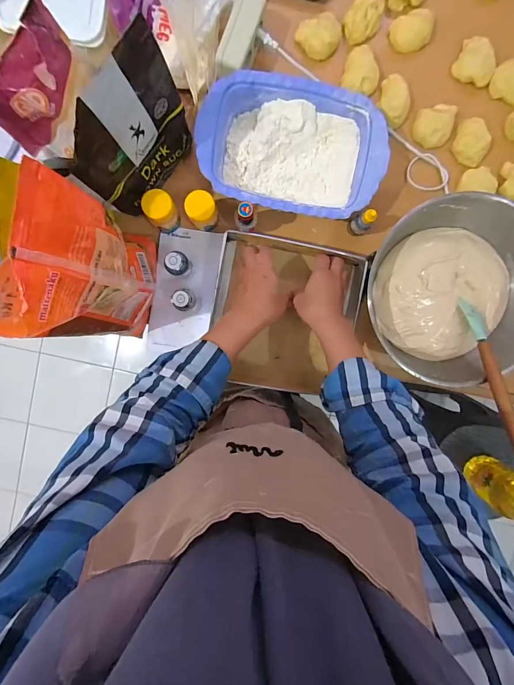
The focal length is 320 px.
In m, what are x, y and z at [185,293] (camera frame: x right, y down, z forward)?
(-0.104, -0.072, 0.471)

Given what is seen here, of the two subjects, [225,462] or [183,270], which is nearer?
[225,462]

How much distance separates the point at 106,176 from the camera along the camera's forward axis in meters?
0.420

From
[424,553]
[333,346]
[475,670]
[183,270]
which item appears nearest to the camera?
[475,670]

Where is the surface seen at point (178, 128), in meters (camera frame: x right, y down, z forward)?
(-0.114, -0.310, 0.465)

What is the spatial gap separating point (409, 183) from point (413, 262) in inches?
5.76

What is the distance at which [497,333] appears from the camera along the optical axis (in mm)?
517

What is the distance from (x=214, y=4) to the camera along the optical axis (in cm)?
47.5

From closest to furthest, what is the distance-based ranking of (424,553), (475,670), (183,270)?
(475,670)
(424,553)
(183,270)

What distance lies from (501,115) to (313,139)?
1.007 ft

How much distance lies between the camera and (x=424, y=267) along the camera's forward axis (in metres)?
0.491

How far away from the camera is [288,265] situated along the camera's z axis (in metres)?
0.524

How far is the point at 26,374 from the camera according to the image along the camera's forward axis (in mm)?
1671

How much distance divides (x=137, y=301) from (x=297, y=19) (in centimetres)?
51.4

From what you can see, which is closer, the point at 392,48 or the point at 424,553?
the point at 424,553

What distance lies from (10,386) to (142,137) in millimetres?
1664

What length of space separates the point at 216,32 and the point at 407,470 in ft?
2.139

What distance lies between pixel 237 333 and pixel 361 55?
47.1 cm

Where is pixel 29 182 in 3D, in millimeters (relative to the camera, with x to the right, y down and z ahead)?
(-202, -142, 286)

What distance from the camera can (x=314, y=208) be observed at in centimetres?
47.4

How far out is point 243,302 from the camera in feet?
1.385

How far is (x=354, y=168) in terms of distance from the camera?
49.4cm
